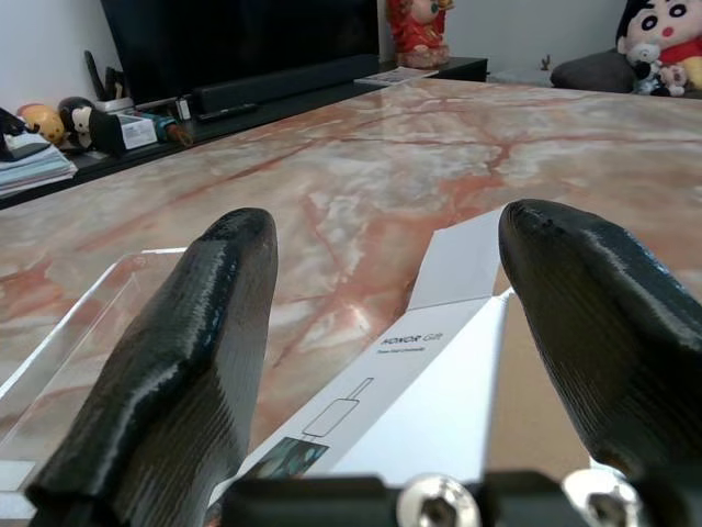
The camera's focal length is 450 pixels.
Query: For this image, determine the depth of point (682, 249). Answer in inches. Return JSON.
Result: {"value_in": 11.5}
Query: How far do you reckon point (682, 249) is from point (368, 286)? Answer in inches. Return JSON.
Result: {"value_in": 8.2}
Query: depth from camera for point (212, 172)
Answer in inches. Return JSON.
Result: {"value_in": 19.7}
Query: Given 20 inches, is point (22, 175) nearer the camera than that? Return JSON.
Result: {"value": false}
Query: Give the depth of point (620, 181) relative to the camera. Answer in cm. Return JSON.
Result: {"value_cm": 38.9}
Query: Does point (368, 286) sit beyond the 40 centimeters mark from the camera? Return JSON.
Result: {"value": false}
